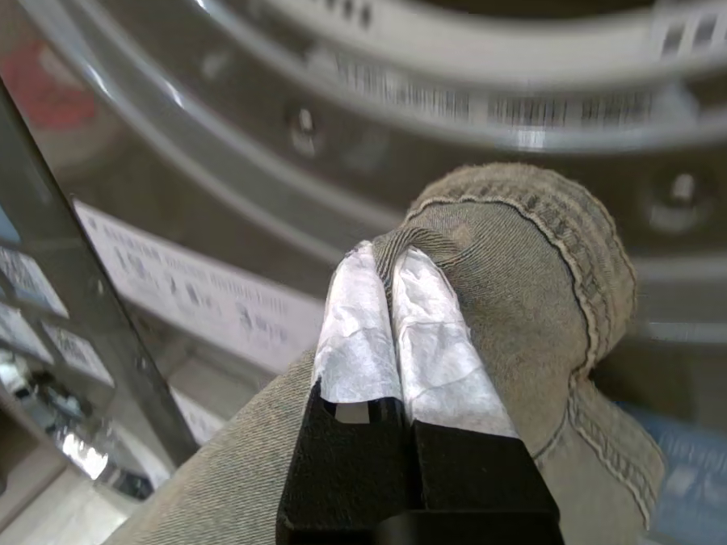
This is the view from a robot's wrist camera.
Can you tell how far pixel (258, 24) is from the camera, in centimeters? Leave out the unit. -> 24.5
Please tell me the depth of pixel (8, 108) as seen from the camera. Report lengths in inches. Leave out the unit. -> 16.4
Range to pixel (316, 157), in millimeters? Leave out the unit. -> 270
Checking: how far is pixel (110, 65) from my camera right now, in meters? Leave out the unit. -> 0.277
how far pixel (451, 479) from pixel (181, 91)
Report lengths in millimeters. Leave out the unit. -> 268
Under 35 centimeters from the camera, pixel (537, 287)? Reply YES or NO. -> YES.
